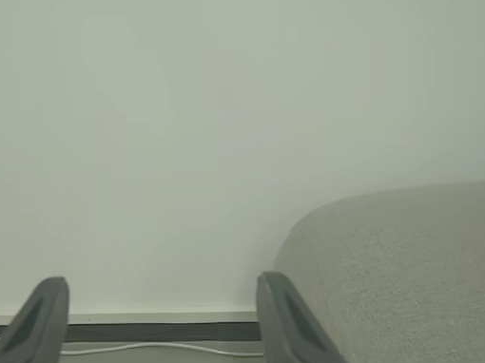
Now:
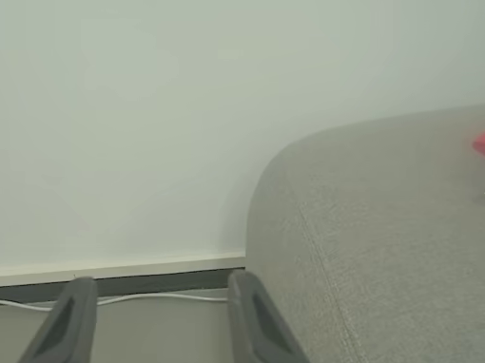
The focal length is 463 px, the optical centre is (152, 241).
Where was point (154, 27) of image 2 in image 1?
[183, 80]
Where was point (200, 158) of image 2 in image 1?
[223, 210]
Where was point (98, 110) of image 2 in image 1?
[121, 158]
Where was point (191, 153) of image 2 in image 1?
[214, 205]
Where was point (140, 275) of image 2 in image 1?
[155, 322]
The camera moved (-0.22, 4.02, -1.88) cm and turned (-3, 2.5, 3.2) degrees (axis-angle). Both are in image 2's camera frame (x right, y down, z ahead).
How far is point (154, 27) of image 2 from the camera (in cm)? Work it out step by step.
In image 1: (183, 80)
Lens distortion: small
With the camera's turn undone = (183, 80) rotated by (3, -2.5, -3.2) degrees = (153, 52)
Parallax in y = 52 - 27 = 25 px
Pixels from centre = 52 - 241 = -189 px
Depth = (focal length * move down - pixels from centre * move ahead) / parallax = (463 * 4.02 - (-189) * (-1.88)) / 25 = (1861.26 - 355.32) / 25 = 1505.94 / 25 = 60.2 cm
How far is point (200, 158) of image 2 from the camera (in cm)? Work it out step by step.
In image 1: (223, 210)
Lens distortion: small
With the camera's turn undone = (223, 210) rotated by (3, -2.5, -3.2) degrees = (200, 182)
Parallax in y = 182 - 158 = 24 px
Pixels from centre = 182 - 241 = -59 px
Depth = (focal length * move down - pixels from centre * move ahead) / parallax = (463 * 4.02 - (-59) * (-1.88)) / 24 = (1861.26 - 110.92) / 24 = 1750.34 / 24 = 72.9 cm
